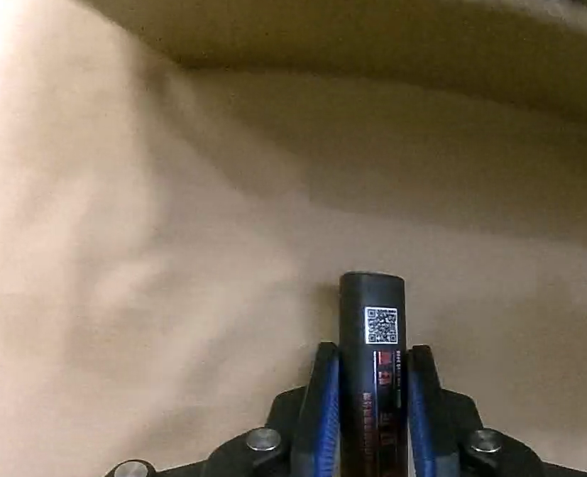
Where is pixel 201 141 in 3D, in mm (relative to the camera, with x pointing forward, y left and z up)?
(146, 32, 33)

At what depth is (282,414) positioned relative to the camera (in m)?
0.092

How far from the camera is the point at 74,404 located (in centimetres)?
13.4

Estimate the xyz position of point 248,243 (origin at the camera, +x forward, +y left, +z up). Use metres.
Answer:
(0.139, 0.014, -0.001)

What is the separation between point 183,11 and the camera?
0.102m

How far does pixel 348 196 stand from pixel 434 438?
0.270 feet

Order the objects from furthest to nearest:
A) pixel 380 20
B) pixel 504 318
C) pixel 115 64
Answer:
pixel 115 64 → pixel 504 318 → pixel 380 20

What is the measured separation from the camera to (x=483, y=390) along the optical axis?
12.6 centimetres

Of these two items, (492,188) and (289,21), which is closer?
(289,21)

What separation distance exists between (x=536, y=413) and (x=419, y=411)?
67 mm

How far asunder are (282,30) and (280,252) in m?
0.067

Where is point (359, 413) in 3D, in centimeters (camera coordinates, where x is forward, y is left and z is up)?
(10.4, -1.6, -4.5)

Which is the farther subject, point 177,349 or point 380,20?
point 177,349

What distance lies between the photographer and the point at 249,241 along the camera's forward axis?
139 mm

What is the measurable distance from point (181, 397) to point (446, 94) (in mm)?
137

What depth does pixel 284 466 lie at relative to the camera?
76mm

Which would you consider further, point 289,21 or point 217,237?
point 217,237

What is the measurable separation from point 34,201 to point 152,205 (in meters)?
0.054

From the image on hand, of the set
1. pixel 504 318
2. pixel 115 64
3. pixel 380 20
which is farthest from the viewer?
pixel 115 64

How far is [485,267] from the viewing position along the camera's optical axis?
13.3 cm

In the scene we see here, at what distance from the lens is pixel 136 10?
0.102 metres

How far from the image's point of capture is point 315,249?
13.7 centimetres
